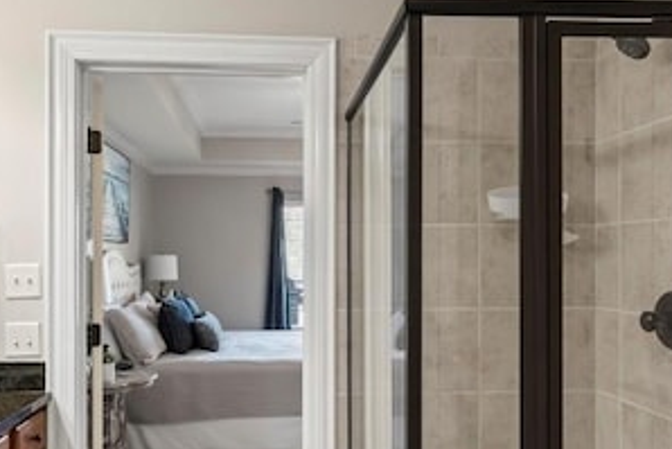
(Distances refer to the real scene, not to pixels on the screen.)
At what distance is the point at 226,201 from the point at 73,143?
506cm

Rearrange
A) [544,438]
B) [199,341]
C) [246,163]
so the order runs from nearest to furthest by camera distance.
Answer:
[544,438] < [199,341] < [246,163]

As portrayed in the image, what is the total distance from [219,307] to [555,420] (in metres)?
6.12

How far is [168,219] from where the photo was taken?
719 centimetres

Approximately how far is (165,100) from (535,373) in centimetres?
362

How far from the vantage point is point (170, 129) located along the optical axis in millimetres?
5275

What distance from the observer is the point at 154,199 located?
7.13 m

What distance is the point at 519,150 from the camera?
145 cm

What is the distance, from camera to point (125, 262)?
18.7 feet

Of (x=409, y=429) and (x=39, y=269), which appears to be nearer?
(x=409, y=429)

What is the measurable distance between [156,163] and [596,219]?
19.4 ft

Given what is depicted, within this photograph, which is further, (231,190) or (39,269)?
(231,190)

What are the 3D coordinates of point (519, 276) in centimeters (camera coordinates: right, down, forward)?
(39, 11, 141)

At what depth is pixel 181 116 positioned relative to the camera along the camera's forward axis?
518 centimetres

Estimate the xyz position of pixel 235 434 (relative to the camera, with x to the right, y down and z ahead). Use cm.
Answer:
(-62, 129, 396)

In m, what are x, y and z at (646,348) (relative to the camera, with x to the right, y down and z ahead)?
(0.69, 0.28, 1.50)

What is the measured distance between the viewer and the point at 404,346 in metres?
1.48

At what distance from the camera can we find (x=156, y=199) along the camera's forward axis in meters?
7.17

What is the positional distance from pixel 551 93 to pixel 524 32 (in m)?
0.14

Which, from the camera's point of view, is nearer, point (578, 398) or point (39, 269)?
point (578, 398)

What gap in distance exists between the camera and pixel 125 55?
228cm

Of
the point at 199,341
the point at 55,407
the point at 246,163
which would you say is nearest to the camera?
the point at 55,407

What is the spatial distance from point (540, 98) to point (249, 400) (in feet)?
10.1
